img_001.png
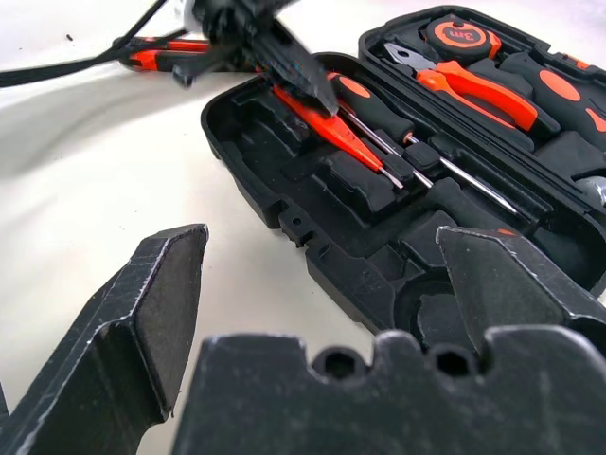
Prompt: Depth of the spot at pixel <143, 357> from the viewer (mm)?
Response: 63mm

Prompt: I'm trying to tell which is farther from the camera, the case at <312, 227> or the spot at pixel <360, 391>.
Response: The case at <312, 227>

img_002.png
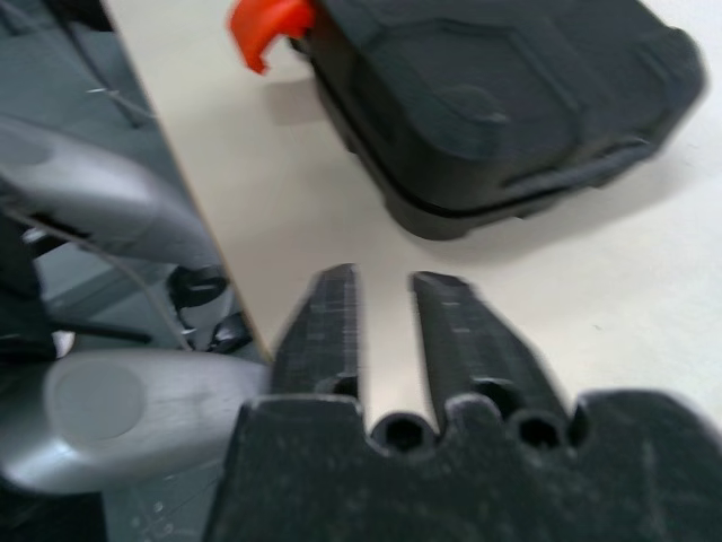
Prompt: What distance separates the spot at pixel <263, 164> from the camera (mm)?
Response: 221mm

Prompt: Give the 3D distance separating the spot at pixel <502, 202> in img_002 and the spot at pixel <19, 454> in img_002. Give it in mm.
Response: 322mm

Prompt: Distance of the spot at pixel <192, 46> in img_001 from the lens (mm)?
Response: 327mm

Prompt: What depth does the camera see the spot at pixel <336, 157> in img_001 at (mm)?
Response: 242mm

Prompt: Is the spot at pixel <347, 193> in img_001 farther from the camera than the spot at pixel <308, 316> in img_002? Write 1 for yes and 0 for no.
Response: 1

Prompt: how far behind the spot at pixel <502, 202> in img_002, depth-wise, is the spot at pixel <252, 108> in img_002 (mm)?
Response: 44mm

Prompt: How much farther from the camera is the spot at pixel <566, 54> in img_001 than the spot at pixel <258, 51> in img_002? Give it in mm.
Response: 98mm

